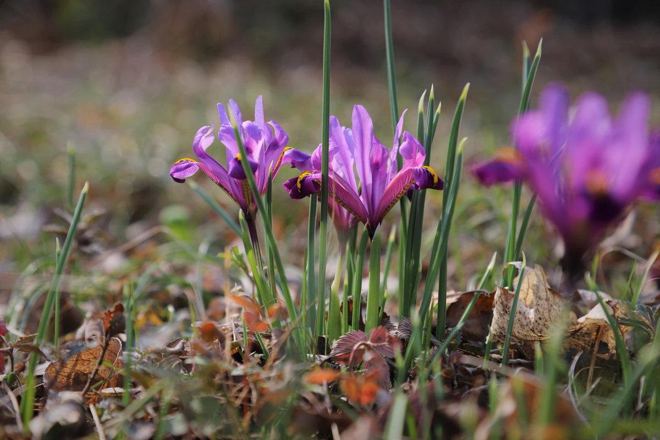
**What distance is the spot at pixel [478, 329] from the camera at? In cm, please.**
34.1

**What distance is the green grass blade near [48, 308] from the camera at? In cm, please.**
31.2

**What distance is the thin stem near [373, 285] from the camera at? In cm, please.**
29.1

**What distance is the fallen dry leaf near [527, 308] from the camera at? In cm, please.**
30.3

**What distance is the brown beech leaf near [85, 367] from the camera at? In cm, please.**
31.3

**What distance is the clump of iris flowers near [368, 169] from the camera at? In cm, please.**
28.5

